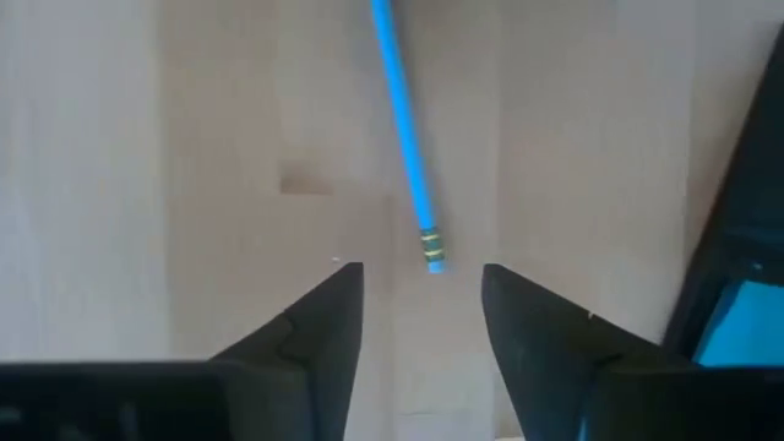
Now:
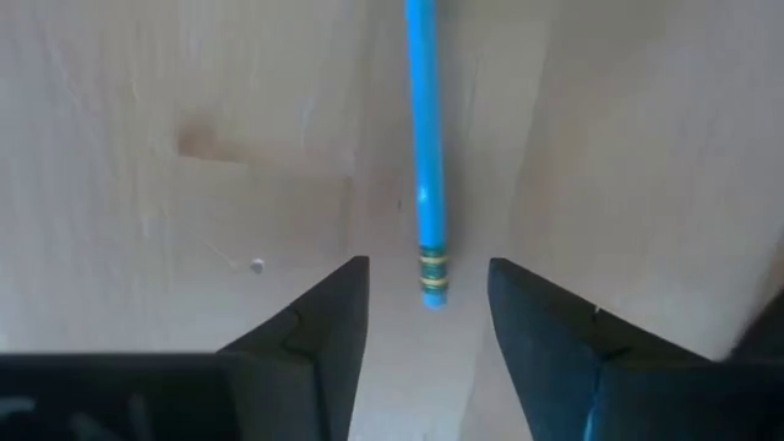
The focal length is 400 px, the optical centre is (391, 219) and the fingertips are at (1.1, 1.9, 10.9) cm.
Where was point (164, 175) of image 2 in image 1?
[273, 206]
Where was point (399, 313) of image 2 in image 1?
[414, 282]
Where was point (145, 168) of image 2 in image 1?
[261, 203]
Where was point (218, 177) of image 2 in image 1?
[306, 204]
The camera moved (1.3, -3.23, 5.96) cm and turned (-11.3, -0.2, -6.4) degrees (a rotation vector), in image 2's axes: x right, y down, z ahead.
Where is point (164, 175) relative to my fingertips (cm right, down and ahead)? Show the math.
Same point in image 1: (273, 206)
Lens distortion: small
Without the rotation = (273, 206) rotated by (11.3, 0.2, 6.4) degrees = (278, 112)
Disparity in x = 278 − 164 = 114 px
Pixels from centre = 278 − 391 = -113 px
Depth = (focal length × move right − pixels from centre × move ahead) / disparity = (400 × 1.3 − (-113) × 5.96) / 114 = (520 − (-673.48)) / 114 = 1193.48 / 114 = 10.5 cm
Right of the camera = (x − centre x) × depth / focal length = (164 − 391) × 10.5 / 400 = -6.0 cm
Down from the camera = (y − centre y) × depth / focal length = (175 − 219) × 10.5 / 400 = -1.2 cm
From the fingertips = (right, down, depth) − fingertips = (-6.0, -1.2, 10.5) − (1.1, 1.9, 10.9) = (-7.1, -3.1, -0.4) cm
If I closed now, would that point be between the fingertips? no
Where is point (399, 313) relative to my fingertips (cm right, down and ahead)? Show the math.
Same point in image 1: (414, 282)
Lens distortion: small
Without the rotation = (414, 282) rotated by (11.3, 0.2, 6.4) degrees = (412, 205)
Disparity in y = 205 − 313 = -108 px
Pixels from centre = 205 − 219 = -14 px
Depth = (focal length × move down − pixels from centre × move ahead) / disparity = (400 × (-3.23) − (-14) × 5.96) / (-108) = (-1292 − (-83.44)) / (-108) = -1208.56 / (-108) = 11.2 cm
Right of the camera = (x − centre x) × depth / focal length = (399 − 391) × 11.2 / 400 = 0.2 cm
Down from the camera = (y − centre y) × depth / focal length = (313 − 219) × 11.2 / 400 = 2.6 cm
From the fingertips = (right, down, depth) − fingertips = (0.2, 2.6, 11.2) − (1.1, 1.9, 10.9) = (-0.9, 0.7, 0.3) cm
If I closed now, would that point be between the fingertips? yes
